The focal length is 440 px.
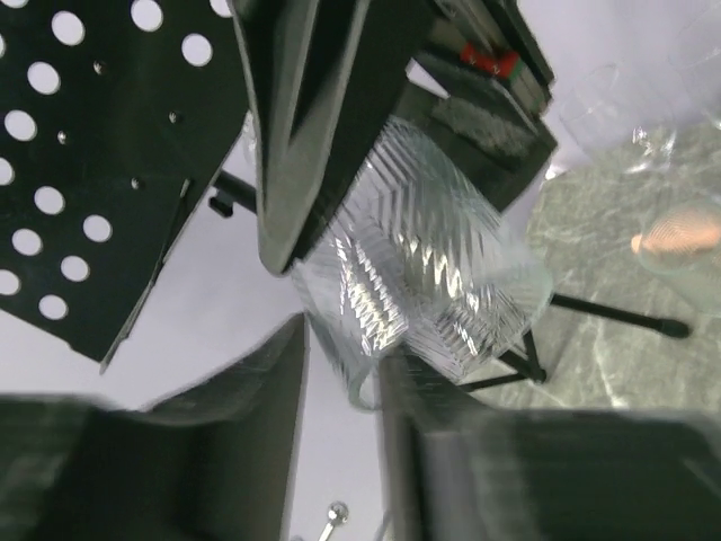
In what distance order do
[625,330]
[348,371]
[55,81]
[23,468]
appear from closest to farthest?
[23,468] < [348,371] < [55,81] < [625,330]

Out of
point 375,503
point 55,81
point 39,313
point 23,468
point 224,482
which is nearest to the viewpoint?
point 23,468

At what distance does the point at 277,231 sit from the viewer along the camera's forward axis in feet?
0.41

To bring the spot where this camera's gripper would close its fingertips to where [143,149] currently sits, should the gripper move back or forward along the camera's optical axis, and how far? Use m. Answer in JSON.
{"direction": "forward", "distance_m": 0.210}

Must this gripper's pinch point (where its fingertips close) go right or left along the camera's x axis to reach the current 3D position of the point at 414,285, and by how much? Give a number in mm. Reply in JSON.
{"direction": "right", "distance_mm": 20}

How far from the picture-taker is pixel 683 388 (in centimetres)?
39.1

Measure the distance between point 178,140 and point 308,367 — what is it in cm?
35.8

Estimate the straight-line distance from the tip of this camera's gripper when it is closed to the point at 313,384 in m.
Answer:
0.49

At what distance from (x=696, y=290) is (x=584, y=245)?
22.9 centimetres

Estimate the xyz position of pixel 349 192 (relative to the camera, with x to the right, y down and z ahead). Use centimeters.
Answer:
(-0.2, -2.2, 11.9)

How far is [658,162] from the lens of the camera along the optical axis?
0.43 meters

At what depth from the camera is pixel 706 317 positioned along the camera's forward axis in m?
0.41

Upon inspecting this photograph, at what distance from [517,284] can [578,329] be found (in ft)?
1.49

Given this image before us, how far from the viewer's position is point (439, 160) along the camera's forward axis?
0.432 feet

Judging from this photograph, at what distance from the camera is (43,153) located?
357 millimetres

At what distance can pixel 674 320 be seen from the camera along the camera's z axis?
412mm

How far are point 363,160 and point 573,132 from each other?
0.39 metres

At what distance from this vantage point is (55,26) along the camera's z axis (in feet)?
1.09

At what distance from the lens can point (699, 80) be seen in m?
0.53

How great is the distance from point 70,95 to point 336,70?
33.5 centimetres

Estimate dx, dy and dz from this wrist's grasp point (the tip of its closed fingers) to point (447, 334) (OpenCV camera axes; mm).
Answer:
(36, 3, 1)

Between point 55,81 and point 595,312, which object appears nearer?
point 55,81

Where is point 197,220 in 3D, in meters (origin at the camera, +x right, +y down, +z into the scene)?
(-0.212, -0.070, 0.579)

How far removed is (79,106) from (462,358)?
1.198 ft

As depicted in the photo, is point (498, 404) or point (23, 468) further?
point (498, 404)

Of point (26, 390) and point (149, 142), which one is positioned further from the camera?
point (26, 390)

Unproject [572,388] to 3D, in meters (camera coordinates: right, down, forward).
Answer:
(0.240, 0.129, 0.492)
